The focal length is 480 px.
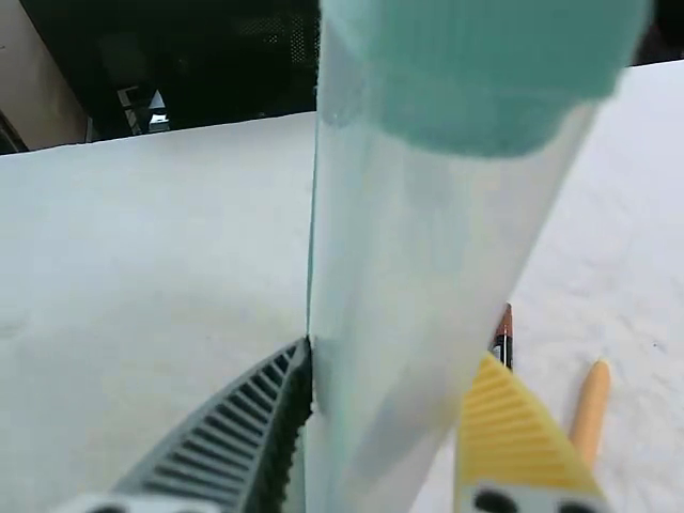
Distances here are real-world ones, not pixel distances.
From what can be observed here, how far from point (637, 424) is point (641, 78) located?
0.41 meters

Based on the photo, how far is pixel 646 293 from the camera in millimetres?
296

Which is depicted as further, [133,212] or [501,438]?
[133,212]

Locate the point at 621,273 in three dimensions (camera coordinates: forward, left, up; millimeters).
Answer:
(308, -177, -12)

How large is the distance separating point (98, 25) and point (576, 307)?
1.32m

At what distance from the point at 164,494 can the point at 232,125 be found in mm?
416

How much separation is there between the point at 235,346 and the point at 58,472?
10.1 cm

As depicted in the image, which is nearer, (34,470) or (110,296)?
(34,470)

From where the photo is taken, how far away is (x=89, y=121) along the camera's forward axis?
51.92 inches

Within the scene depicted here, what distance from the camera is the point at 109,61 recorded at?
1.28m

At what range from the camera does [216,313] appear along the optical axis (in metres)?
0.29

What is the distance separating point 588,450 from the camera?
222 mm

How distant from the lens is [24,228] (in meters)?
0.36

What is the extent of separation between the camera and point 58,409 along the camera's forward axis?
0.825ft

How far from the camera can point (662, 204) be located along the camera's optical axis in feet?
1.16

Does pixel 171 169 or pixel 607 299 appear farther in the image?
pixel 171 169

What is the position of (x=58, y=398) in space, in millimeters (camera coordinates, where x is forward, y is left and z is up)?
(256, 151, -76)
